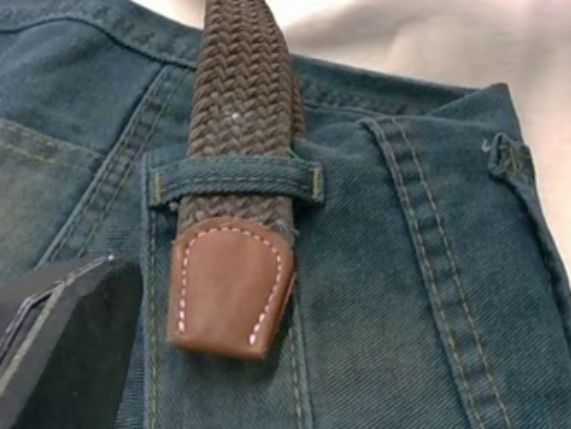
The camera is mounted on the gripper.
**Question:** Estimate the camera's range to the spot at pixel (490, 128). Give it in cm.
**Answer:** 22.2cm

**Question:** Roughly how far is the spot at pixel (299, 326) from the spot at pixel (563, 422) in the actual scene (cm)?
**Answer:** 7.1cm

**Question:** From the camera, how far is the spot at pixel (416, 390) (cm)?
**Answer:** 16.8cm

**Question:** I want to know how far the spot at pixel (430, 316) is from the camera. Give it in cm.
**Answer:** 18.1cm

**Question:** how far the spot at pixel (416, 390) from the spot at pixel (506, 52)
Give it in cm.
**Answer:** 17.2cm

**Question:** Tell me the distance from the viewpoint to the spot at pixel (563, 422). Give it in cm.
**Answer:** 16.2cm

